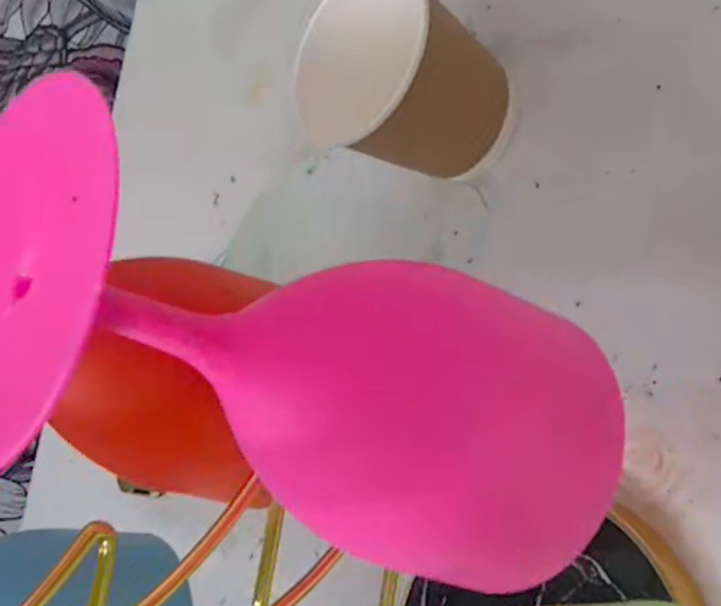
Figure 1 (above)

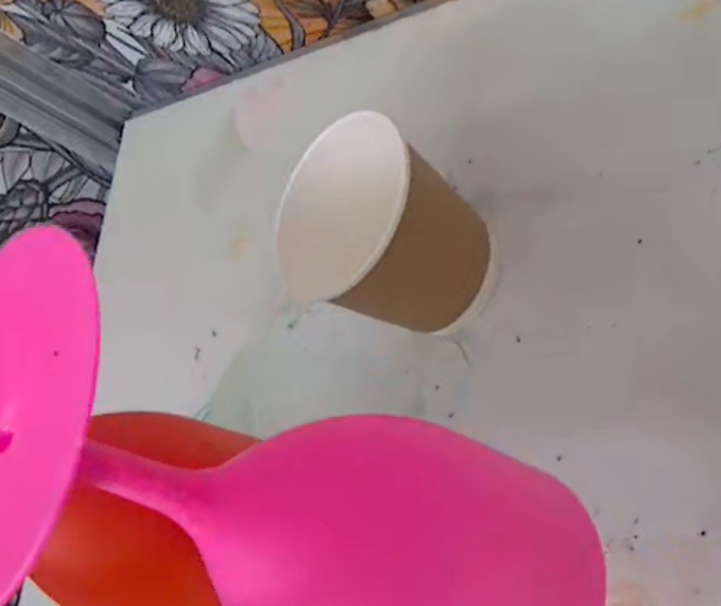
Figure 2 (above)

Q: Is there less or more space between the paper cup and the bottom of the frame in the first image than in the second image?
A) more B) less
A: A
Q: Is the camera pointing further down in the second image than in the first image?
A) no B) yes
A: A
